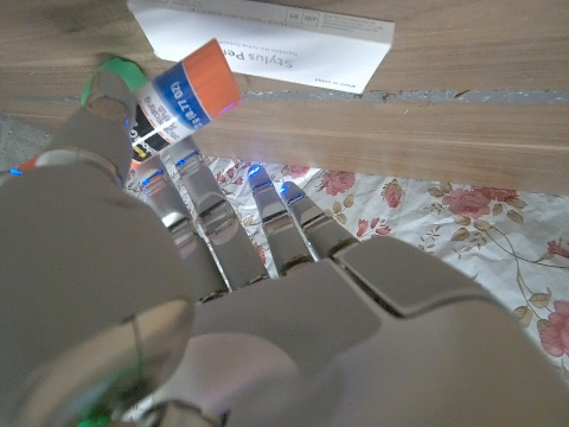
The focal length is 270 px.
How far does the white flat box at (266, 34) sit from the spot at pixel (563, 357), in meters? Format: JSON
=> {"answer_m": 0.506}
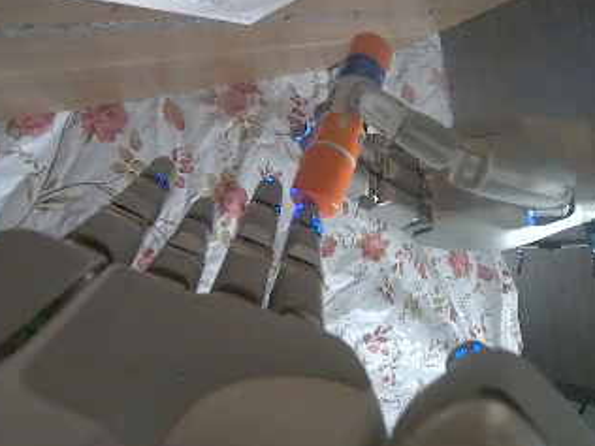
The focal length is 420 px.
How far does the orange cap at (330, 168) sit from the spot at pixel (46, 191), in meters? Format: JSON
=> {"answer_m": 0.448}
